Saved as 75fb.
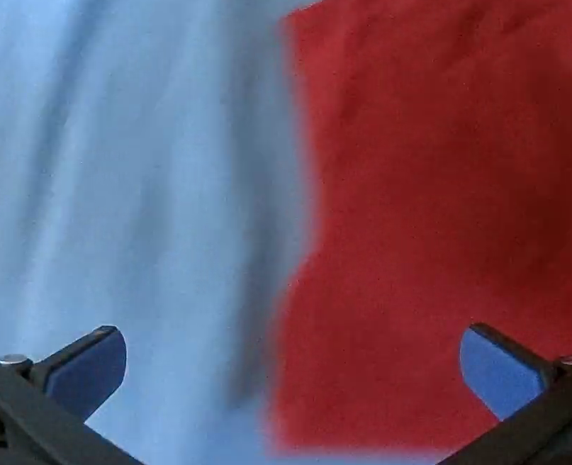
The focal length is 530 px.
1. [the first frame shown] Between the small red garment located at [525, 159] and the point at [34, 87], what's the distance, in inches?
9.2
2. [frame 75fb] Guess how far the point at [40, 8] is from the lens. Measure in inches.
9.9
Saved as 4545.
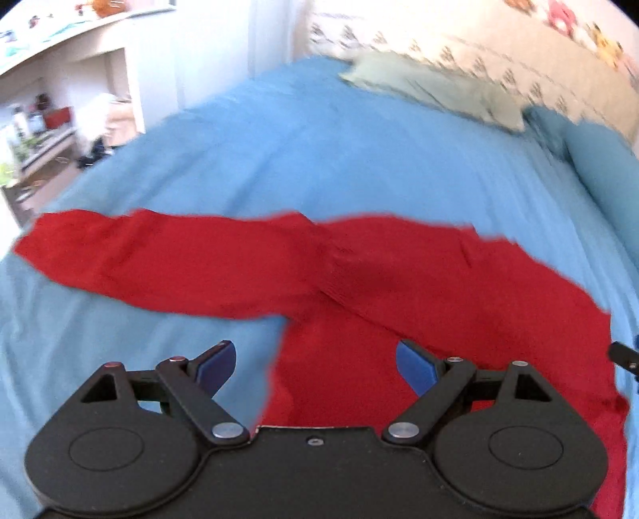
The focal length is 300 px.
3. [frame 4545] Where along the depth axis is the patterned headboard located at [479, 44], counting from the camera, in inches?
32.9
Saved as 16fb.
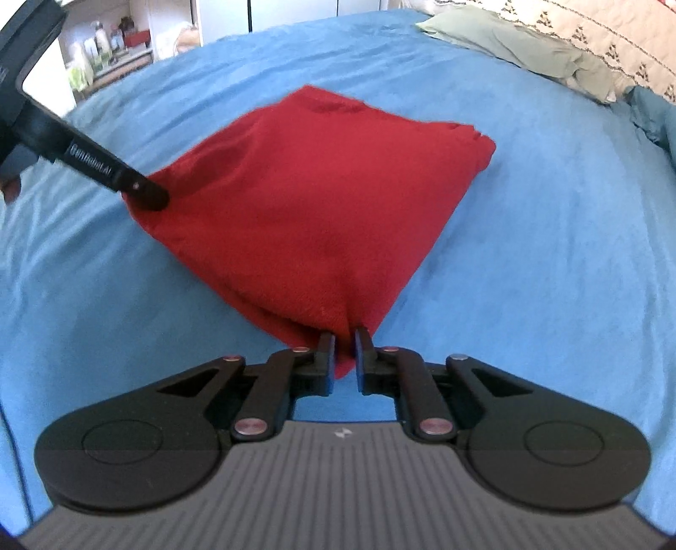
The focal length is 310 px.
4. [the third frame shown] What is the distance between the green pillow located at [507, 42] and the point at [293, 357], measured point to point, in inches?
41.0
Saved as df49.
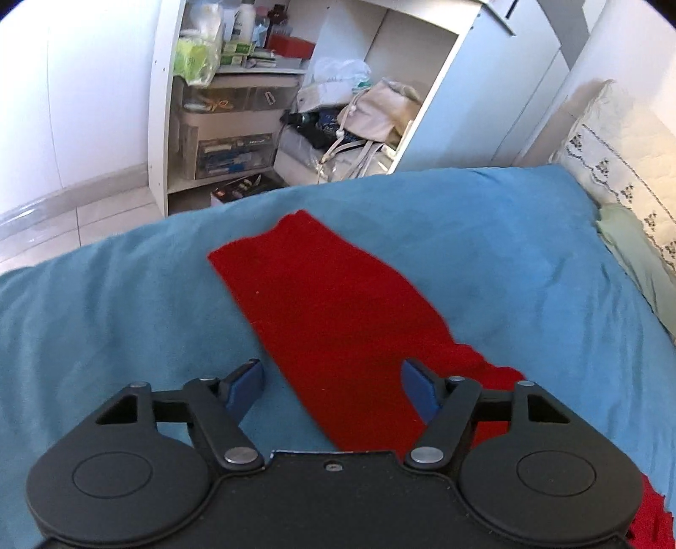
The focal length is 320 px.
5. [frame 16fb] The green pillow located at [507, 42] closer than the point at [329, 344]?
no
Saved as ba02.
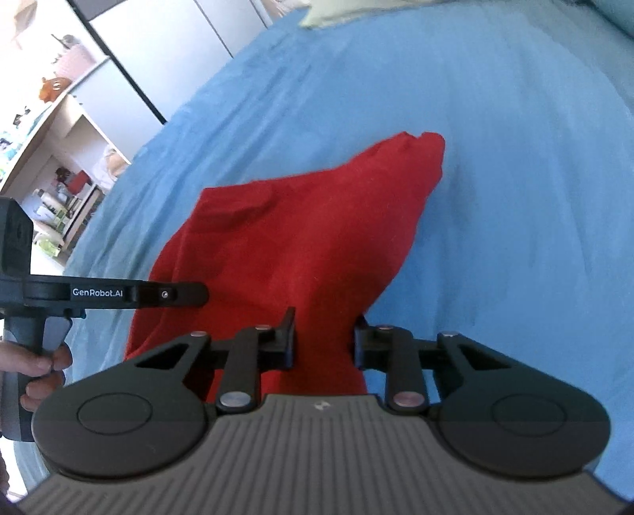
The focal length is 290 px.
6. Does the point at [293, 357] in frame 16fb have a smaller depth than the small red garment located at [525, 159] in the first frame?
yes
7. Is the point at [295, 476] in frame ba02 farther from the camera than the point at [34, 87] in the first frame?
no
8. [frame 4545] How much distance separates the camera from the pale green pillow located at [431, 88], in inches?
30.5
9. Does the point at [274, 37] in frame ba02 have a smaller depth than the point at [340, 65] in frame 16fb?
no
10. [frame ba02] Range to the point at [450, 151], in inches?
9.2
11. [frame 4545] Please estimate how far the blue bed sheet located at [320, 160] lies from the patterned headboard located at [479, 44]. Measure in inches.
44.6
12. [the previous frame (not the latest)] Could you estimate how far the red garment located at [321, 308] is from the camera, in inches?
7.1
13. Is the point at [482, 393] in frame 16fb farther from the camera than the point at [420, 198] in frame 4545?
no
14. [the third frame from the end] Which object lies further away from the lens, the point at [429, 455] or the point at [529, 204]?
point at [529, 204]
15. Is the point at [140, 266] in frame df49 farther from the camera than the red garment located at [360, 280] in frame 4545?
no
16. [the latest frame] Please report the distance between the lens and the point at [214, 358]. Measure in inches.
3.3
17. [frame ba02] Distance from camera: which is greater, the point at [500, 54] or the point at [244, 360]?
point at [500, 54]
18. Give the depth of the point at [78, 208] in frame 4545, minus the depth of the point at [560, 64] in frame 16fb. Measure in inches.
-12.8
